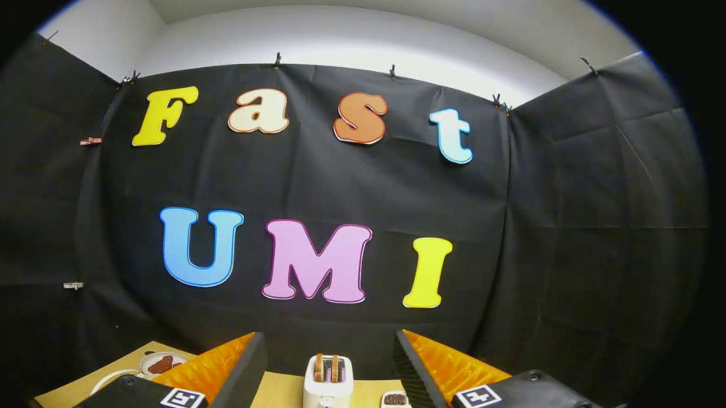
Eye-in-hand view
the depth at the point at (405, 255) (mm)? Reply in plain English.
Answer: From where the picture was taken, the point at (405, 255) is about 885 mm away.
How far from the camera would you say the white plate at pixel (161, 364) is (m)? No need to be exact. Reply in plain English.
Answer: From the lens, the white plate at pixel (161, 364) is about 0.50 m away.
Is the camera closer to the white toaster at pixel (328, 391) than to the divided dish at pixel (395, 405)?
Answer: yes
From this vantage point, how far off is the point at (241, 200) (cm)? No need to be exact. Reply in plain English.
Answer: Measured from the camera, the point at (241, 200) is 81 cm away.
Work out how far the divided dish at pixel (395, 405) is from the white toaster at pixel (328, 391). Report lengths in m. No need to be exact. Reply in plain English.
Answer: The divided dish at pixel (395, 405) and the white toaster at pixel (328, 391) sit about 0.26 m from each other.
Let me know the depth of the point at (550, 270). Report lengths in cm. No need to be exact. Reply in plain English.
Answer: In this image, the depth of the point at (550, 270) is roughly 76 cm.
